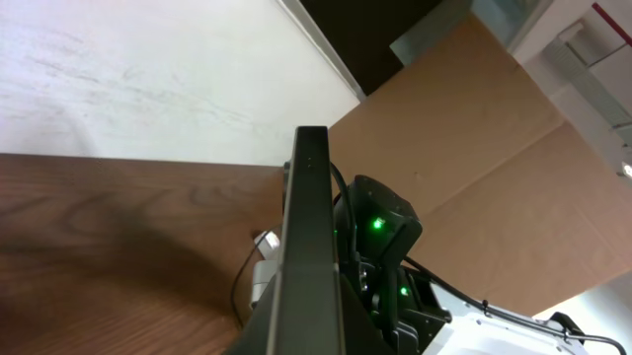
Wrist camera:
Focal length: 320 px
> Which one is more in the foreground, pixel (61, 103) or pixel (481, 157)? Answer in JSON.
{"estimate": "pixel (61, 103)"}
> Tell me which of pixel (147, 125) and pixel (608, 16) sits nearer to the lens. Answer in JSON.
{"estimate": "pixel (147, 125)"}
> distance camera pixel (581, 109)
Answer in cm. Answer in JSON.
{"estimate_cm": 289}
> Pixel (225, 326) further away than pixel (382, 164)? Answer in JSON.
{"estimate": false}
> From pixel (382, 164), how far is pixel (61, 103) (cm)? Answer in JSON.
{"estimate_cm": 84}
